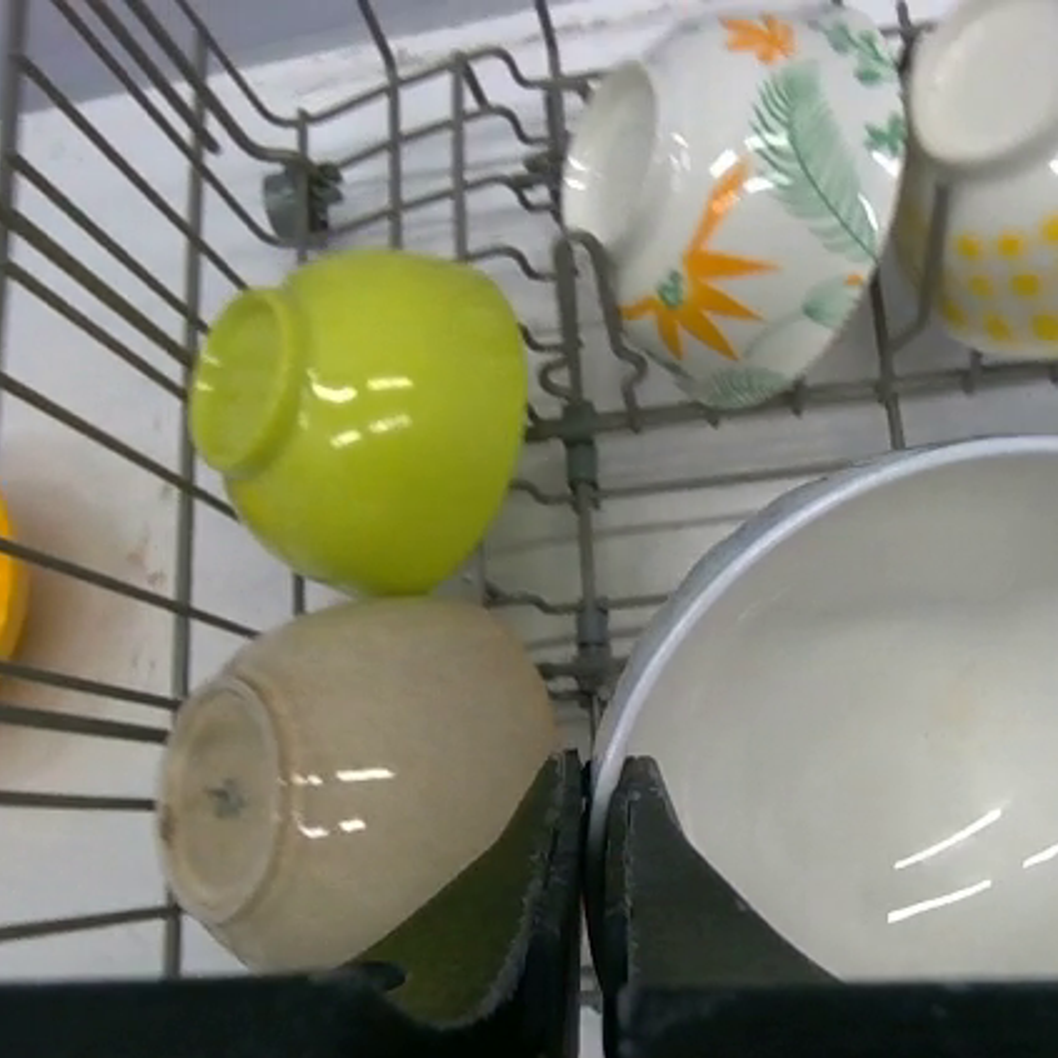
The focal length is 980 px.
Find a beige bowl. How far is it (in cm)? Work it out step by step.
Location: (336, 779)
Edge pixels: (183, 909), (506, 625)
Apparent size = sqrt((506 - 183)**2 + (909 - 625)**2) = 430 px
True size ~ 10.5 cm
Distance = focal length * true size / apparent size = 980 * 10.5 / 430 = 23.9 cm
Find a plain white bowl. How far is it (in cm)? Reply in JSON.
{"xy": [999, 704], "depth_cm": 18.2}
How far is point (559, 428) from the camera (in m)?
0.331
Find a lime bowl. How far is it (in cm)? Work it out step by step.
Location: (376, 413)
Edge pixels: (188, 422), (523, 422)
Apparent size = 523 - 188 = 335 px
True size ~ 9.5 cm
Distance = focal length * true size / apparent size = 980 * 9.5 / 335 = 27.8 cm
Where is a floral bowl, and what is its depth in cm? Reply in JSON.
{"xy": [724, 203], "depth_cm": 24.7}
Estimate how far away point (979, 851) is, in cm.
18.6
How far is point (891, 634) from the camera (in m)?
0.178
